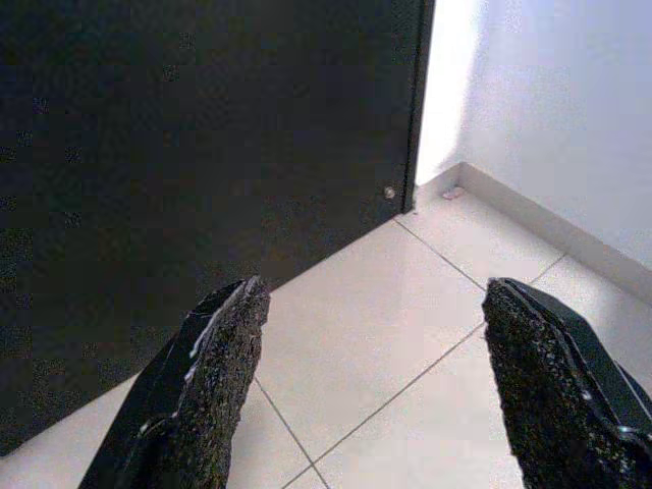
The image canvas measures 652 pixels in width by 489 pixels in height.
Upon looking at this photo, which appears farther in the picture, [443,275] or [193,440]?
[443,275]

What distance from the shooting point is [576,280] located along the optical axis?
3.365 feet

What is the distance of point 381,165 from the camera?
103.6cm

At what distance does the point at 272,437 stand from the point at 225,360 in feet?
2.737

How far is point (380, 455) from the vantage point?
2.608ft

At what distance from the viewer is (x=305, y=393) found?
2.884 feet

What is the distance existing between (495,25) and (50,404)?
1279mm

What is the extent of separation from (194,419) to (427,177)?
1.194 metres

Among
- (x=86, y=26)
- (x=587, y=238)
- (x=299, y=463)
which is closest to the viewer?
(x=86, y=26)

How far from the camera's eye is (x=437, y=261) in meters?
1.091

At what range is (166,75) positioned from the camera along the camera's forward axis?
0.610 meters

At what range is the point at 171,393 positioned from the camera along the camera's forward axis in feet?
0.221

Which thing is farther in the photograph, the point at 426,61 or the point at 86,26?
the point at 426,61

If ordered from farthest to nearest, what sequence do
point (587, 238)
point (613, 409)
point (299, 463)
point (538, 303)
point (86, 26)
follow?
point (587, 238)
point (299, 463)
point (86, 26)
point (538, 303)
point (613, 409)

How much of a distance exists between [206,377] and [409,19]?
918 millimetres

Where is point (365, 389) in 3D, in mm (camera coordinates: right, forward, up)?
(76, 879, -312)

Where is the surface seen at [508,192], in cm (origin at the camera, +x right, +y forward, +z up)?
(49.9, 114.8, 14.3)

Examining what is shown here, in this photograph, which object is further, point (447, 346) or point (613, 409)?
point (447, 346)

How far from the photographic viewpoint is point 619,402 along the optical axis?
6.5 cm

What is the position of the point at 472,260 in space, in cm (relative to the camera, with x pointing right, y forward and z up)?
(37.5, 108.8, -4.5)

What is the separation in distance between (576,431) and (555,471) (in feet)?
0.040

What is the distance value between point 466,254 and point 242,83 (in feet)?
2.355

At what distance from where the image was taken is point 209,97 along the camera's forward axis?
67.1 centimetres
